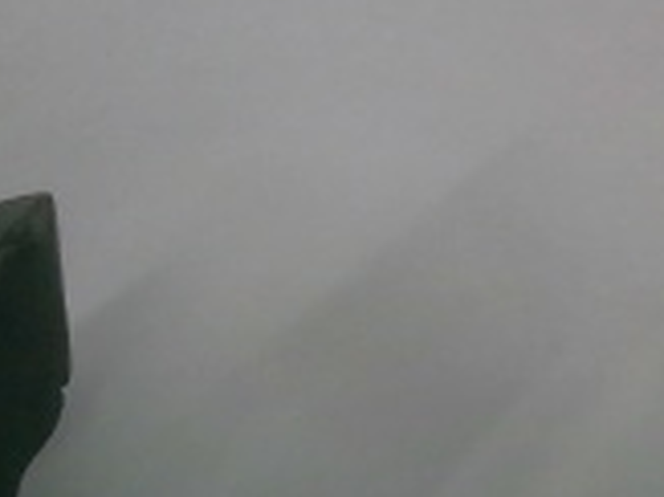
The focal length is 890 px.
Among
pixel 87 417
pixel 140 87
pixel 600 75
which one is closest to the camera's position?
pixel 87 417

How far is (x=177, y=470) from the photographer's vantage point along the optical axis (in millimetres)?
113

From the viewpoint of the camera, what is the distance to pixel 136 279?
12.3 centimetres

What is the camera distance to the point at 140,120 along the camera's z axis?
0.436 feet

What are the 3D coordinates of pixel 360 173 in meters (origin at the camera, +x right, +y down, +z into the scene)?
(0.004, -0.012, 0.138)

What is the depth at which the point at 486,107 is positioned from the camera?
0.15m

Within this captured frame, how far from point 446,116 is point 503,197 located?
0.02 meters

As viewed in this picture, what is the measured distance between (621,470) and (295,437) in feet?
0.15

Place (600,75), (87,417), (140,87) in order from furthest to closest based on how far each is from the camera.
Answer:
(600,75) > (140,87) > (87,417)

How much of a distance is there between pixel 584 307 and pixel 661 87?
50 mm

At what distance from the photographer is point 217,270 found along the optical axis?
126 millimetres

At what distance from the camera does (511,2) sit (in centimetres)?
16.1

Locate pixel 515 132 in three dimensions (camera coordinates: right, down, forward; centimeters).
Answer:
(3.1, -2.0, 14.8)

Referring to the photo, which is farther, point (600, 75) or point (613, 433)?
point (600, 75)

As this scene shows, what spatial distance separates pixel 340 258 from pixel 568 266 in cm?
3.7

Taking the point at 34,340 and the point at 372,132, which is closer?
the point at 34,340

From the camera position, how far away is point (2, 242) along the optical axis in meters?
0.08

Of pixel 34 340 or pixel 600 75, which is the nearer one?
pixel 34 340

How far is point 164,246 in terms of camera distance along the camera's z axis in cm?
12.6

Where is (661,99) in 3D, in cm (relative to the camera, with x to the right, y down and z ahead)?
(5.9, -2.7, 15.9)

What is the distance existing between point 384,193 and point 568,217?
3.1 centimetres

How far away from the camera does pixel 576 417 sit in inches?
5.08

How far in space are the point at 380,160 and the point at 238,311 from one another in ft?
0.11
